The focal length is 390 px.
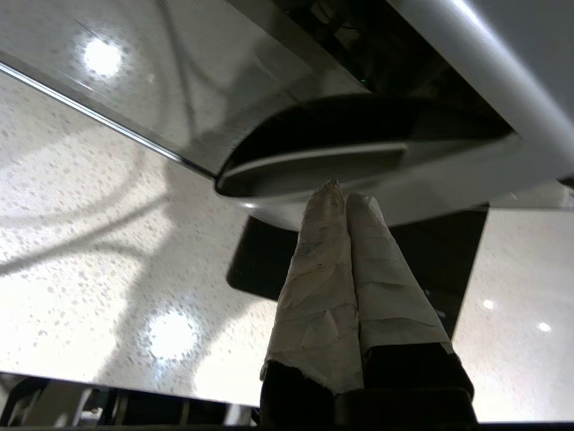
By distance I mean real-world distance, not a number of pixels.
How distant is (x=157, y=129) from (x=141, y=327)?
0.16 metres

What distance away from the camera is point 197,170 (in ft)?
1.10

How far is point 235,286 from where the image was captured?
354 mm

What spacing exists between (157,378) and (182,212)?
0.458 ft

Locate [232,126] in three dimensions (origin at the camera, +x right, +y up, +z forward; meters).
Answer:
(-0.046, 0.076, 0.338)

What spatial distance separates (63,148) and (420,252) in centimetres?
37.8

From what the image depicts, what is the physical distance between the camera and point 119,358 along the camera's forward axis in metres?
0.31

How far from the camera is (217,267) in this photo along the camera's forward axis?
1.139 feet

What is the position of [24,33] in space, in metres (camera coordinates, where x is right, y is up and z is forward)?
(-0.178, 0.124, 0.276)

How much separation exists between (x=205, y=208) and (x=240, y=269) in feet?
0.21

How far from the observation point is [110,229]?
307 mm

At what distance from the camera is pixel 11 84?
0.900 feet

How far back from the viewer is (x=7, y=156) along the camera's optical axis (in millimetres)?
274

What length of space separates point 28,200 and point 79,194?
0.103 ft

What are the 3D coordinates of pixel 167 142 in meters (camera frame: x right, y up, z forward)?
(-0.096, 0.059, 0.322)

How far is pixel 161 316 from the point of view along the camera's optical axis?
1.076ft

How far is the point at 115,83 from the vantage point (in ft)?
0.99

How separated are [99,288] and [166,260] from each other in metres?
0.05
